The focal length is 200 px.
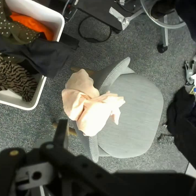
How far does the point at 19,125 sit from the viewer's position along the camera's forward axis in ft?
4.114

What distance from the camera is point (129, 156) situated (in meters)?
1.088

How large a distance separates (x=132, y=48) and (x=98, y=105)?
1.073 meters

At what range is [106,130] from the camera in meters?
1.012

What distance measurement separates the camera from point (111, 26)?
2.262 ft

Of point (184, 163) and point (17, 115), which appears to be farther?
point (184, 163)

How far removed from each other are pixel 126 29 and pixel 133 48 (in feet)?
0.495

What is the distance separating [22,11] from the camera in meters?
0.602

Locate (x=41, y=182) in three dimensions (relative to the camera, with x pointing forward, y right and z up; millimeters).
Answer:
(112, -33, -49)

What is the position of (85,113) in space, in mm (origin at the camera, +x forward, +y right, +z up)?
(578, -36, -45)

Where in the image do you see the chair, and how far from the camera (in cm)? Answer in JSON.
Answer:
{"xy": [136, 117], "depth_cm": 107.6}

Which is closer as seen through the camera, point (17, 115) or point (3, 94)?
point (3, 94)

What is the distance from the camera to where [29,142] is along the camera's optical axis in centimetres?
129.1

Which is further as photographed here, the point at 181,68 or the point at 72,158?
the point at 181,68

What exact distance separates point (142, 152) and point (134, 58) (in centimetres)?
75.2

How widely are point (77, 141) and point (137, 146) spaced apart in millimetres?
492

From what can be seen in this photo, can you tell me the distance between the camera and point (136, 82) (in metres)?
1.053

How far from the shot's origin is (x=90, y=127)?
0.589 m
